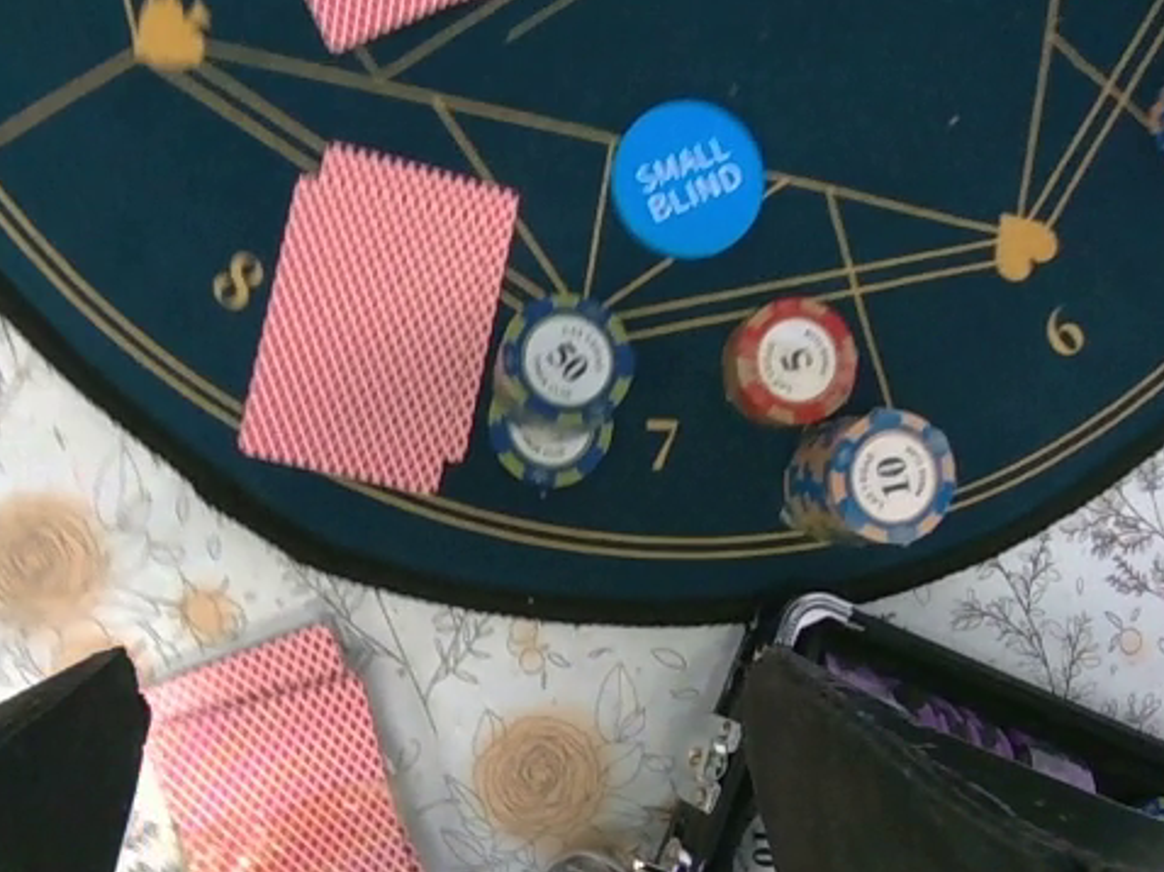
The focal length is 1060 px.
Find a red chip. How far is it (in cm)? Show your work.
Position in the image: (790, 354)
Endpoints: (724, 361), (855, 361)
Apparent size = 855 − 724 = 131 px
Real size ≈ 4.3 cm
Depth = focal length × real size / apparent size = 1060 × 4.3 / 131 = 34.8 cm
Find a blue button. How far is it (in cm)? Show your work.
Position in the image: (690, 171)
Endpoints: (687, 101), (687, 256)
Apparent size = 256 − 101 = 155 px
Real size ≈ 5.1 cm
Depth = focal length × real size / apparent size = 1060 × 5.1 / 155 = 34.9 cm
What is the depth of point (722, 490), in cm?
34.5
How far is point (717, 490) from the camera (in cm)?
34.5
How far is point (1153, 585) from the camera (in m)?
0.370
